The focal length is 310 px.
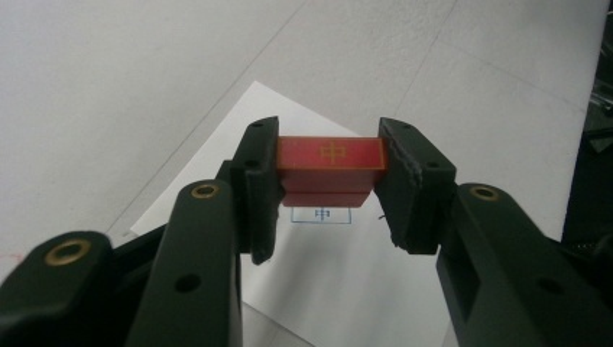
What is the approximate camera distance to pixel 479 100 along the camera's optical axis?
19.9cm

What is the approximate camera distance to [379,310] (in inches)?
5.67

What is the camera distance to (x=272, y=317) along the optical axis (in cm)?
13.9

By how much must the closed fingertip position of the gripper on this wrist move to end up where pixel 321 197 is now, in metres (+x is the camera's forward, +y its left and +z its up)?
(0.012, -0.001, -0.014)

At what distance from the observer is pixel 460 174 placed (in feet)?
0.579

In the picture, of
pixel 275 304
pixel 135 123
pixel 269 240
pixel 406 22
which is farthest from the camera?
pixel 406 22

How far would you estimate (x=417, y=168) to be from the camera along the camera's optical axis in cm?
8.2

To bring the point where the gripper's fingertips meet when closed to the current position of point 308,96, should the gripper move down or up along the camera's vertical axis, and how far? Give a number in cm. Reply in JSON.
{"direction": "up", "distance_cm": 4.2}

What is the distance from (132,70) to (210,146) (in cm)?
7.2

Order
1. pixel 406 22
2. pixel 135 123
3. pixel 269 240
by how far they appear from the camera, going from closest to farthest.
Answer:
1. pixel 269 240
2. pixel 135 123
3. pixel 406 22

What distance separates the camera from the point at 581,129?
198 millimetres

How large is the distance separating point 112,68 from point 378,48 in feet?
0.545

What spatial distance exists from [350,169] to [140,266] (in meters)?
0.064

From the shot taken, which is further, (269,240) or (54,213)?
(54,213)

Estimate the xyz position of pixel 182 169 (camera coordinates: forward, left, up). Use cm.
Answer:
(16.3, 6.4, 0.2)

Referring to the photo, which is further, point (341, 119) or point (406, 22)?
point (406, 22)

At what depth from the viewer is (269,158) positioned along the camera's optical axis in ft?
0.288

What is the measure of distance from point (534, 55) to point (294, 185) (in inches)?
8.58

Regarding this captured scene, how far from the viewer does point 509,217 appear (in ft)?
0.224

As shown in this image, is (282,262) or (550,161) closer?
(282,262)

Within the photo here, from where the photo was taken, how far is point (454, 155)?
0.594 ft

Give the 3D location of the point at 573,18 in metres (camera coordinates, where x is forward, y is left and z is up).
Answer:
(0.240, -0.205, 0.120)

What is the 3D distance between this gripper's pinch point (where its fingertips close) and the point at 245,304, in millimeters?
78

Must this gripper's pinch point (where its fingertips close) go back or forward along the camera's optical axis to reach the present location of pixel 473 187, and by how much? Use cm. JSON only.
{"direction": "back", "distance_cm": 2.8}

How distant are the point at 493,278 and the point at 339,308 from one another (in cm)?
9.7

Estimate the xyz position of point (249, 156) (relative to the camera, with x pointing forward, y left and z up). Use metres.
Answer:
(0.086, 0.016, 0.005)

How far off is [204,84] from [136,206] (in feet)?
0.260
